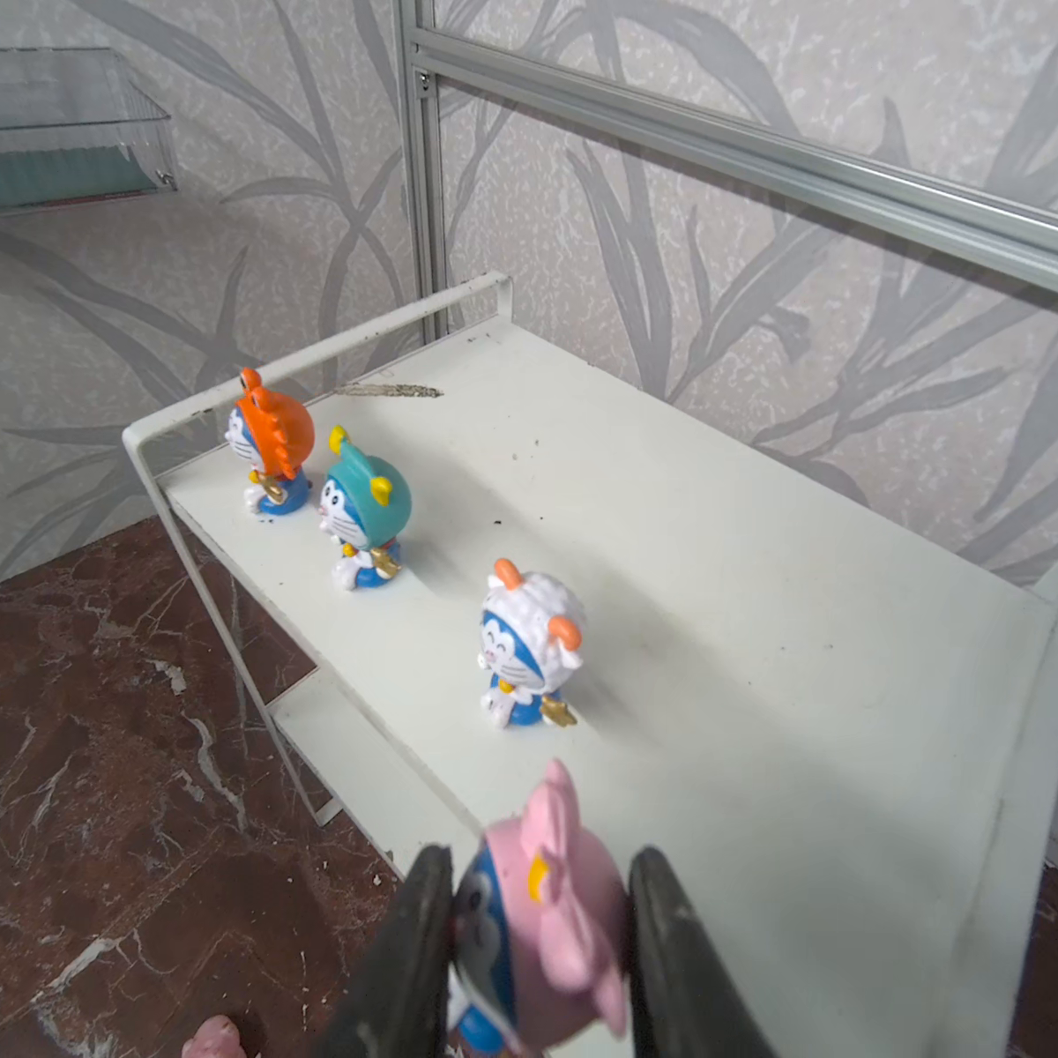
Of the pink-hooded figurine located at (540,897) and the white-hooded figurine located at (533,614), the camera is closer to the pink-hooded figurine.
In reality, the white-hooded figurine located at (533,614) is 0.026 m wide.
